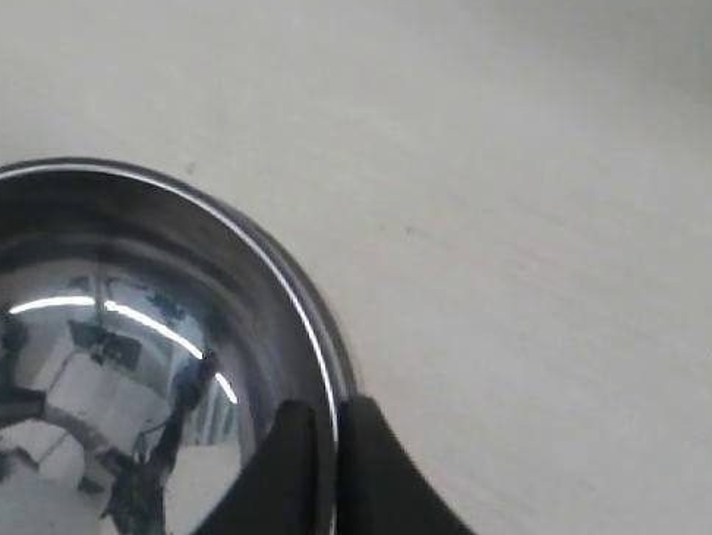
How far is it from the spot at pixel column 289, row 161 over to the spot at pixel column 396, row 115 in mm? Leave out the unit.
=> 40
Depth of the spot at pixel column 346, row 282 from the viewer in mm? Leave out the unit.
=> 237
camera to the spot at pixel column 396, row 115 distance pls
Answer in mm. Leave out the unit.
=> 246
